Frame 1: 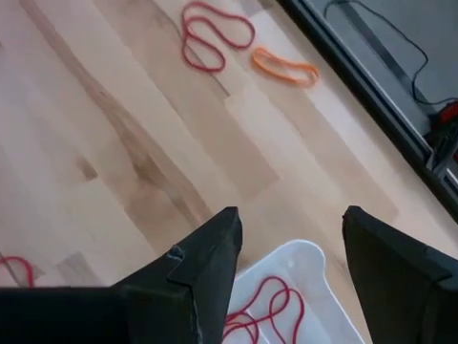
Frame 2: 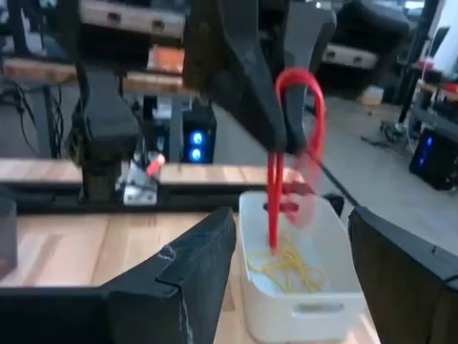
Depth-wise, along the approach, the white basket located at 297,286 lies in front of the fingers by 0.241 m.
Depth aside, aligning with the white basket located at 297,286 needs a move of 0.030 m right and 0.238 m down.
